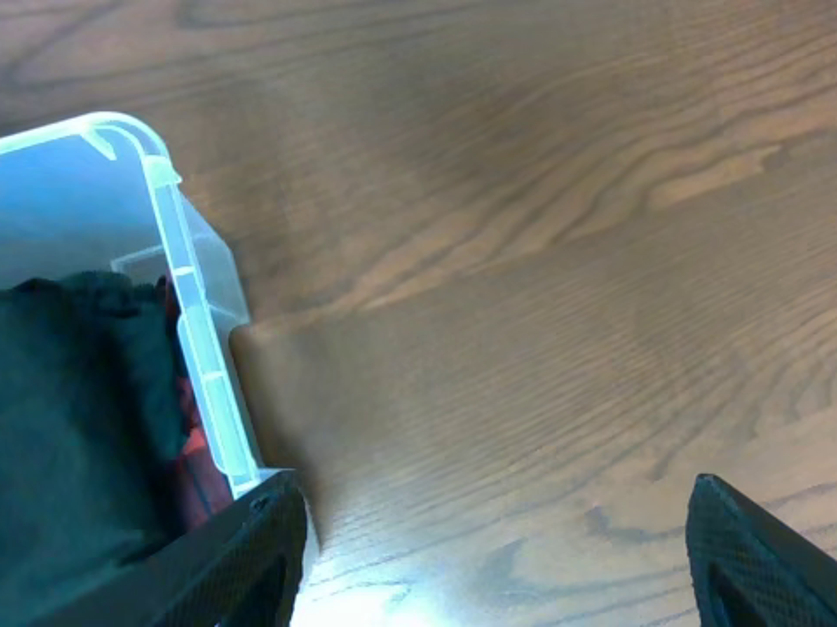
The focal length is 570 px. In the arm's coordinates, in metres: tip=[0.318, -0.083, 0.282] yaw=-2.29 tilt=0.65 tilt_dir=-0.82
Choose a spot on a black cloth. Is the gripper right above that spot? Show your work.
Black cloth: at (60, 403)
Spot straight below the gripper: (464, 456)
Error right in the picture ≈ -0.188 m
Error up in the picture ≈ 0.027 m
Picture right, in the arm's axes = (cos(yaw), sin(yaw)) = (cos(-2.29), sin(-2.29)) = (-0.659, -0.752)
Picture up, in the arm's axes = (-sin(yaw), cos(yaw)) = (0.752, -0.659)
Move = error right × picture right + error up × picture up = -0.188 × (-0.659, -0.752) + 0.027 × (0.752, -0.659) = (0.144, 0.124) m
Target = tip + move = (0.318, -0.083) + (0.144, 0.124) = (0.462, 0.041) m
Length of the move = √(0.144² + 0.124²) = 0.190 m
Lined up (within 0.02 m)? 0.190 ≥ 0.02, so no
